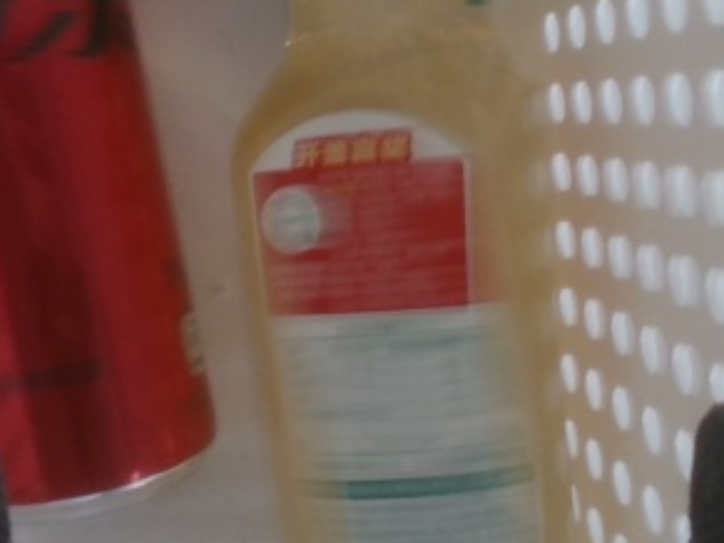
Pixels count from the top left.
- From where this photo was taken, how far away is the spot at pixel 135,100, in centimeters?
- Looks like 23.0 centimeters.
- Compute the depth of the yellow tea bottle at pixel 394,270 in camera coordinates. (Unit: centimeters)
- 20.3 centimeters, roughly.
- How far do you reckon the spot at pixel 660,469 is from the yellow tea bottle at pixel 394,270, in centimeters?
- Around 6.4 centimeters.
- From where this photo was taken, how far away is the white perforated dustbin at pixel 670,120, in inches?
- The depth is 7.9 inches.
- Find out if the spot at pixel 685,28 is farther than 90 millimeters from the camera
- Yes
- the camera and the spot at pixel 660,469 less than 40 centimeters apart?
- Yes
